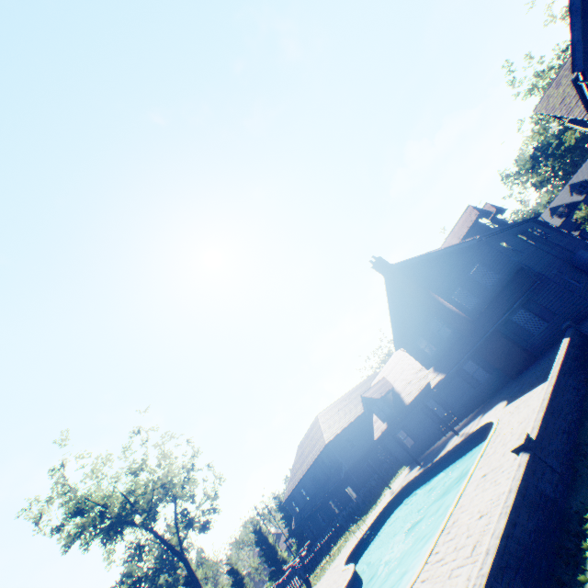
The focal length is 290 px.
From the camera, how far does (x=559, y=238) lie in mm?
27047

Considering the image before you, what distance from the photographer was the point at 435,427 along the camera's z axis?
955 inches

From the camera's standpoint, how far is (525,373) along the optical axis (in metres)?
17.3

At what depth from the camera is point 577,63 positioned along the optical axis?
11438mm

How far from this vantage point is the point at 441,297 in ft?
70.0

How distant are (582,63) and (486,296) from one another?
39.6ft

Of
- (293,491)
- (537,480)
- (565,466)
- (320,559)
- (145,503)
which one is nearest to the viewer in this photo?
(537,480)

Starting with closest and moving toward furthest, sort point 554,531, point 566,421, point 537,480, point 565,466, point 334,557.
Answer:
point 554,531 < point 537,480 < point 565,466 < point 566,421 < point 334,557

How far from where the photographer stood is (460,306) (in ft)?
67.4

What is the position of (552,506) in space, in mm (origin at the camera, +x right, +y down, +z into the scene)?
(5117, 4208, 5816)

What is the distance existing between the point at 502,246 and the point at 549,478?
17173 millimetres

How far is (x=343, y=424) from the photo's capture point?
3803 centimetres

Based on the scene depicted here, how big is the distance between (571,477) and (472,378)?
16.3 m

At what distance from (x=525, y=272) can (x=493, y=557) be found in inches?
662

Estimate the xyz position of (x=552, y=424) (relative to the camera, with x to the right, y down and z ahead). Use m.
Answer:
(6.70, 3.39, 7.62)

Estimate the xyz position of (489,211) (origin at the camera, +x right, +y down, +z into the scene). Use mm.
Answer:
(16985, -7154, 25578)

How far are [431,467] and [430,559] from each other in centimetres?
1242

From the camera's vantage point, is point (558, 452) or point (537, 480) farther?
point (558, 452)

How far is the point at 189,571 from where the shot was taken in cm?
2878

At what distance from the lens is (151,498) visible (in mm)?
29906

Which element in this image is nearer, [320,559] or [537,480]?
[537,480]

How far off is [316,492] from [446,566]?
3683cm

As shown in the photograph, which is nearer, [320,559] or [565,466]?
[565,466]
